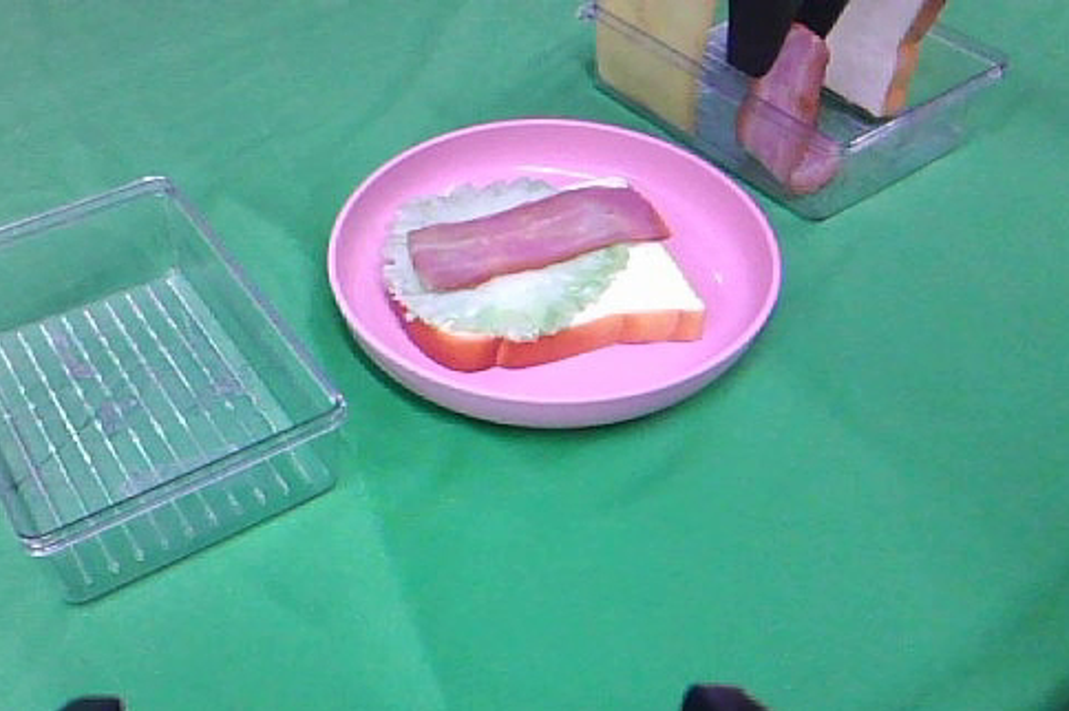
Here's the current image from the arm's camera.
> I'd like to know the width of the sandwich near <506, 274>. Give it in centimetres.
13.6 centimetres
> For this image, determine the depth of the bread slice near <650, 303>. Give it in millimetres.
500 millimetres
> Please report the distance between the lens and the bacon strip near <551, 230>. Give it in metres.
0.521 metres
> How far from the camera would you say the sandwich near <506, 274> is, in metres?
0.508 metres
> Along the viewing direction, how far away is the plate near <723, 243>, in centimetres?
53.5 centimetres
